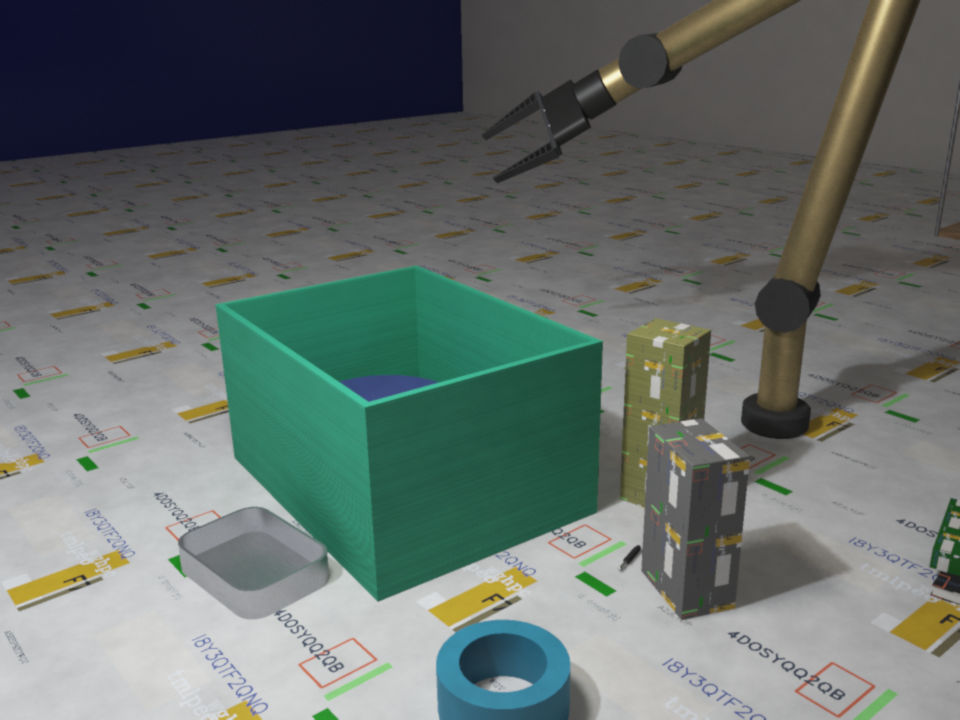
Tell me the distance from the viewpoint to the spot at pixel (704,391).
About 1099 millimetres

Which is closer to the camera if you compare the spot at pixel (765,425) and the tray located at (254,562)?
The tray located at (254,562)

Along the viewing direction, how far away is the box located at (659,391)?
About 1064 millimetres

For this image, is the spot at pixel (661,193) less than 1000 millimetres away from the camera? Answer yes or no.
No

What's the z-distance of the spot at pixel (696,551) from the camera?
About 898 millimetres

